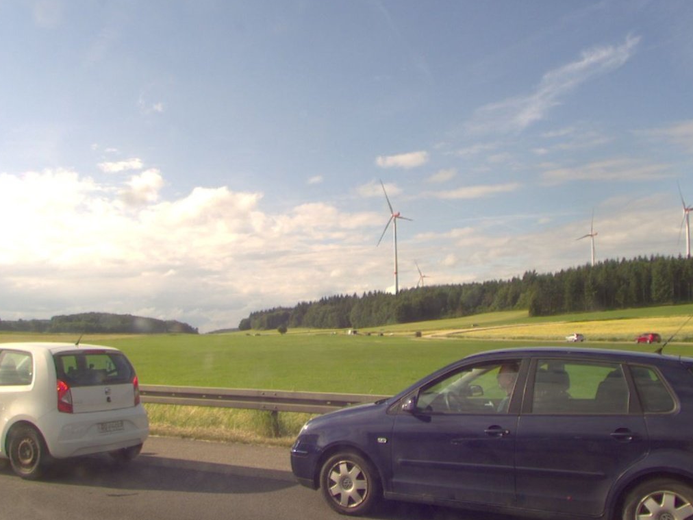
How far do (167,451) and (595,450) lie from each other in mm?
5889

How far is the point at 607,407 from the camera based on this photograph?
18.5 ft

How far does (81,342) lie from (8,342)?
875mm

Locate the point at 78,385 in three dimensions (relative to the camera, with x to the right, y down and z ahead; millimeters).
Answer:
(-2969, 1322, 7152)

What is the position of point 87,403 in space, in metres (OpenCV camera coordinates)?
(-2.92, 1.54, 7.27)

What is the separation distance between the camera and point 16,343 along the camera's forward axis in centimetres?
772

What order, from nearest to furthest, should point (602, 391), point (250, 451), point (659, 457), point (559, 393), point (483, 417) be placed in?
1. point (659, 457)
2. point (602, 391)
3. point (559, 393)
4. point (483, 417)
5. point (250, 451)

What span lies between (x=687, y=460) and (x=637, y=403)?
1.55 feet

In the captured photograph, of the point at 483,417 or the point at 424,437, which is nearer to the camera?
the point at 424,437

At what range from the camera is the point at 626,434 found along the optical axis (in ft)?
15.7

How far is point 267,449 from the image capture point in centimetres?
925

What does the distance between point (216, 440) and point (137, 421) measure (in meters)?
2.31

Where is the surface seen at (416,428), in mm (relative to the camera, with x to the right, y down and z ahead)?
(565, 1321, 5426)

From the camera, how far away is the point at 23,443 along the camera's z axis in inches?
275

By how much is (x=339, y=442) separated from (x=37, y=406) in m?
3.54

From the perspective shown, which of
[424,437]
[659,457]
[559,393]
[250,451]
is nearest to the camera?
[659,457]

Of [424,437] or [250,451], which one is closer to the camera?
[424,437]

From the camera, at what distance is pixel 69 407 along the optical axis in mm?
7064

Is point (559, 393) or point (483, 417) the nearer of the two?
point (559, 393)

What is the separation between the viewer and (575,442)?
16.1 ft

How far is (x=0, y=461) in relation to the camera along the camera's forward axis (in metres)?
7.88

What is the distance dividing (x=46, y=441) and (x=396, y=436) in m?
3.85

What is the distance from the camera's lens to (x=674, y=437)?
467 cm
